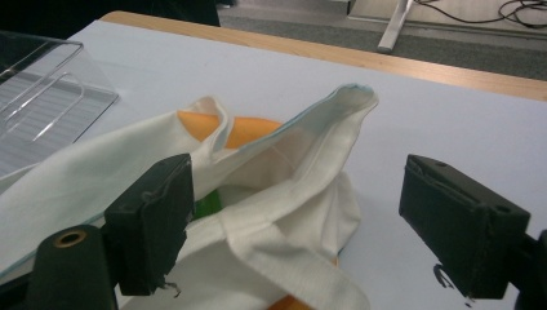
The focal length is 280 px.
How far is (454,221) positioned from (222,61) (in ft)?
1.206

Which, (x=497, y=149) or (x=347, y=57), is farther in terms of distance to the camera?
(x=347, y=57)

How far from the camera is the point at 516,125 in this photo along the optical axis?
0.269 meters

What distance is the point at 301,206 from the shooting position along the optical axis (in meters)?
0.158

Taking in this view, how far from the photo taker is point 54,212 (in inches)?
8.37

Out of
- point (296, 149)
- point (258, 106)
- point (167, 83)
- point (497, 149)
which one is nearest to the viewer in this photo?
point (296, 149)

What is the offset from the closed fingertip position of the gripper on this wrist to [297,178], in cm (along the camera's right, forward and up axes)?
(0.6, 5.5, -0.8)

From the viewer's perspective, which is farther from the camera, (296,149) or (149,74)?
(149,74)

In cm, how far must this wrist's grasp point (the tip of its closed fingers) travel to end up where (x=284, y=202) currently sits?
4.2

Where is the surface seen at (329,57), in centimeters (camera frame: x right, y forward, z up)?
(7.9, 38.9, 13.5)

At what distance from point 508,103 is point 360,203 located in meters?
0.196

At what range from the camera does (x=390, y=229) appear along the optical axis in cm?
22.7

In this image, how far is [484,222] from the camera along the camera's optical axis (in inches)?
2.49

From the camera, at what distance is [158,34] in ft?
1.487

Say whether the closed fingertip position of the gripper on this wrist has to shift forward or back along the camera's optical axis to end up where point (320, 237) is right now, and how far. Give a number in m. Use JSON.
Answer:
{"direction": "forward", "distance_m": 0.040}

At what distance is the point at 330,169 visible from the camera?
0.164 m

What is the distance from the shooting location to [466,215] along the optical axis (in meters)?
0.068

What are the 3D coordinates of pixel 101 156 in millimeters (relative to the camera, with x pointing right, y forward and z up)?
(-136, 220, -2)

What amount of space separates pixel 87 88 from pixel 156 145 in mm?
190

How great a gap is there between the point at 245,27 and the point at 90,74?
1474 millimetres

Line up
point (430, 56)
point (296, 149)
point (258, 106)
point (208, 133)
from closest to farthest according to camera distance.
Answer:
1. point (296, 149)
2. point (208, 133)
3. point (258, 106)
4. point (430, 56)

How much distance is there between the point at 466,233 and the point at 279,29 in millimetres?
1697

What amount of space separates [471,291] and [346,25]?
5.537 feet

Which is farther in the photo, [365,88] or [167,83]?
[167,83]

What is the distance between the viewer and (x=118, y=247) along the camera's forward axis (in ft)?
0.207

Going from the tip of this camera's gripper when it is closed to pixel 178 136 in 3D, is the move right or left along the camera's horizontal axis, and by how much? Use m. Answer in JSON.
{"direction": "left", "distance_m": 0.089}

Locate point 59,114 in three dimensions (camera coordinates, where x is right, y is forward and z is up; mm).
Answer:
(-275, 359, 52)
